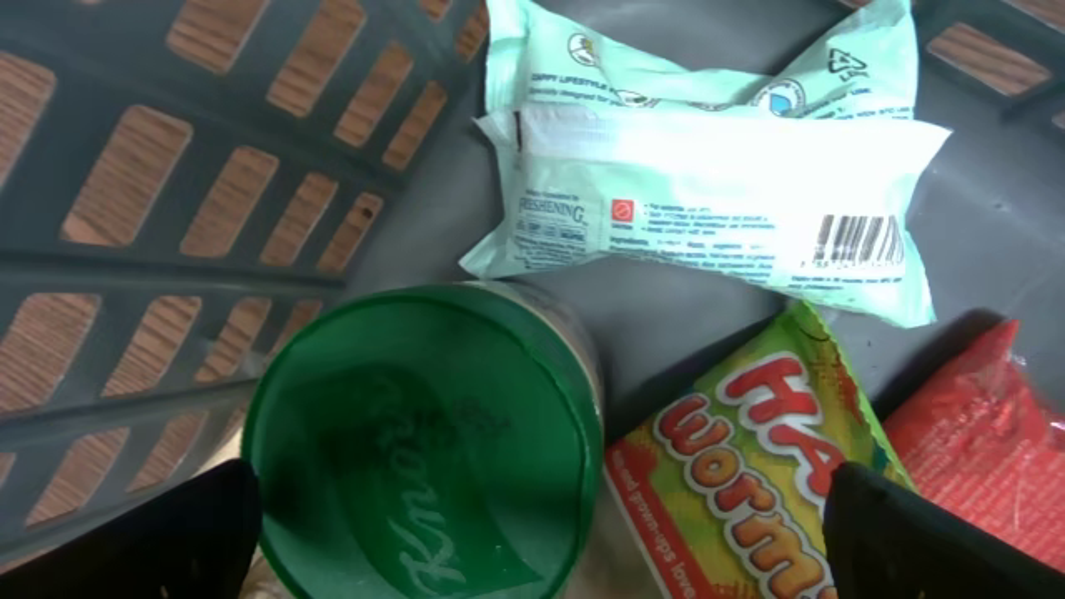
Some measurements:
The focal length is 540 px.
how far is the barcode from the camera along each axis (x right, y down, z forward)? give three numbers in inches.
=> (2.9, -0.5, 4.7)
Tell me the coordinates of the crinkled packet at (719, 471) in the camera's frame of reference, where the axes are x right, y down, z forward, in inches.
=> (1.7, 1.5, 4.9)
